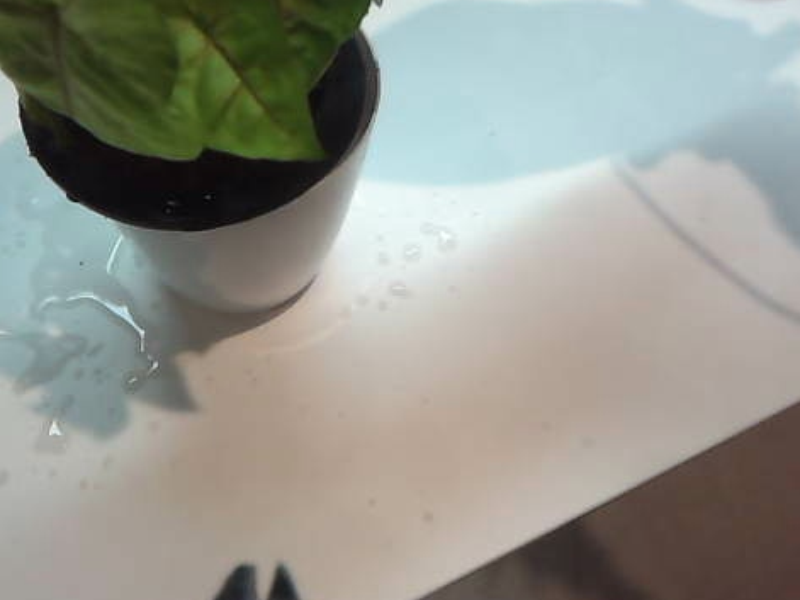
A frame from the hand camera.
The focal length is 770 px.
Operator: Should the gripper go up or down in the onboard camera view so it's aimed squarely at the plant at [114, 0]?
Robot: up
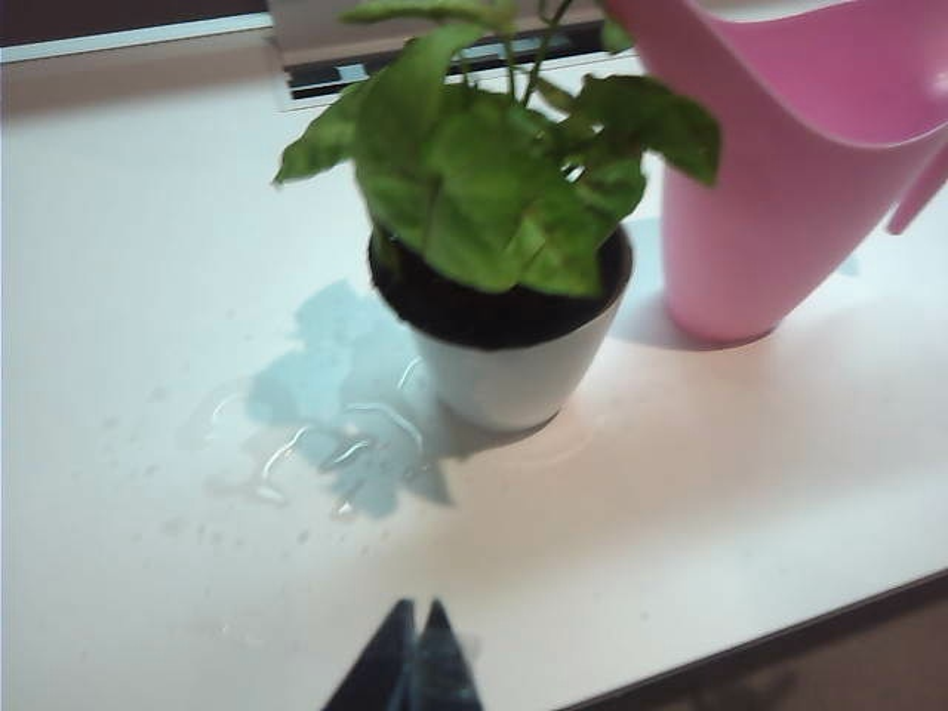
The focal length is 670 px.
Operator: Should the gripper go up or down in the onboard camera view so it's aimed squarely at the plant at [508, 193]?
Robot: up
